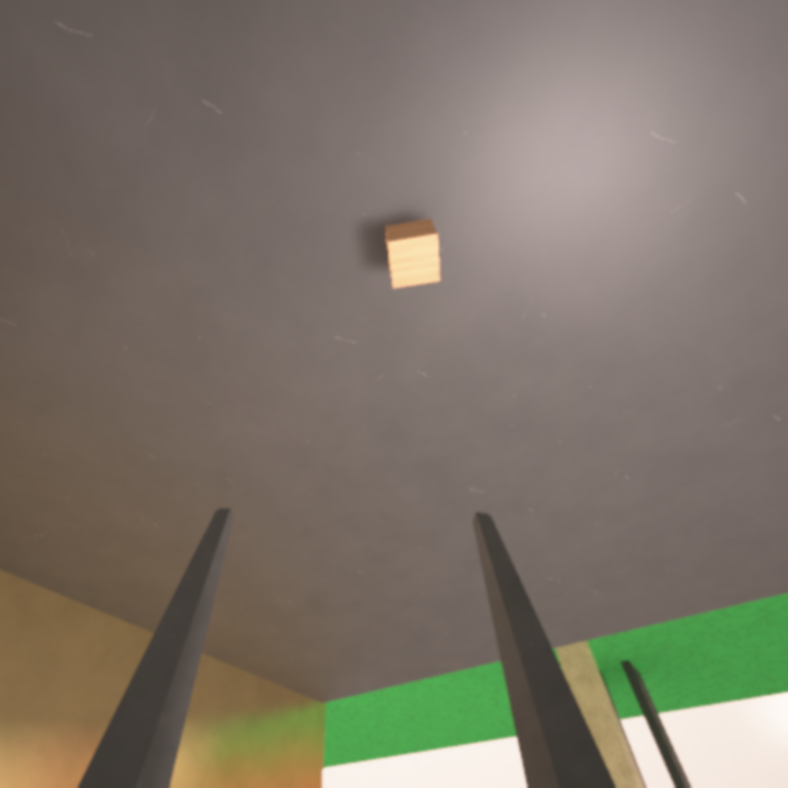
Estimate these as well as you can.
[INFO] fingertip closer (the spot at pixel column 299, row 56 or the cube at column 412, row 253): The cube at column 412, row 253
